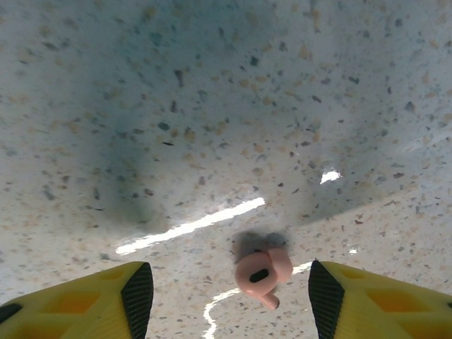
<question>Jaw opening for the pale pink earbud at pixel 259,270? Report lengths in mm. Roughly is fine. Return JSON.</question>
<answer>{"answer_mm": 19}</answer>
